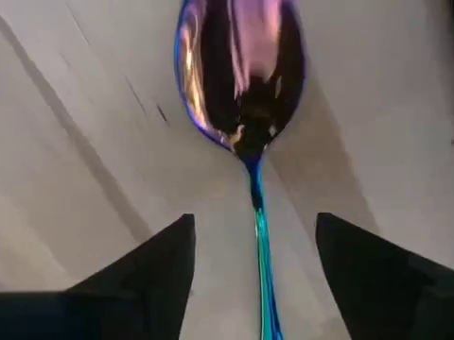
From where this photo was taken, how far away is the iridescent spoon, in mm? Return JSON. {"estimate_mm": 105}
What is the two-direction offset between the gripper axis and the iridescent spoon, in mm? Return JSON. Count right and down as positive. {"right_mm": -6, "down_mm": -56}
